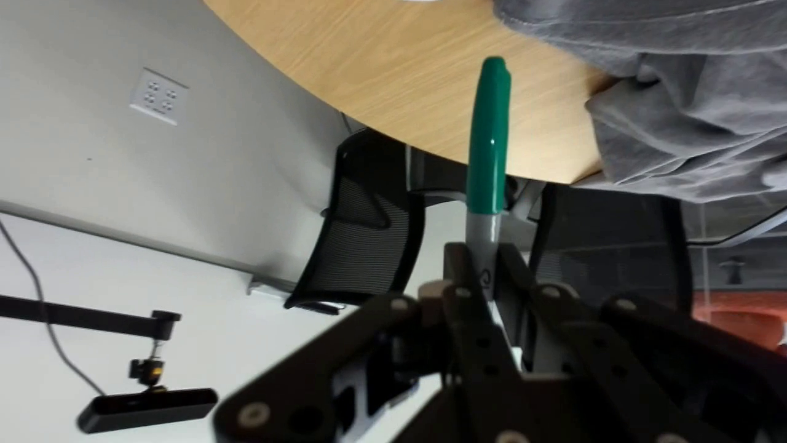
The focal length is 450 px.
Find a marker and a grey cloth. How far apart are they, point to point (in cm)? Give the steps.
Marker: at (493, 93), depth ≈ 15.2 cm
Grey cloth: at (690, 117), depth ≈ 39.7 cm
Offset in the image plane ≈ 23.1 cm
Depth offset = 39.7 − 15.2 = 24.5 cm
Total distance = √(offset in the image plane² + depth offset²) = √(23.1² + 24.5²) = 33.7 cm
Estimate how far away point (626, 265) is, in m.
1.278
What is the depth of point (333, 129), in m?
1.598
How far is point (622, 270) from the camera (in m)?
1.277
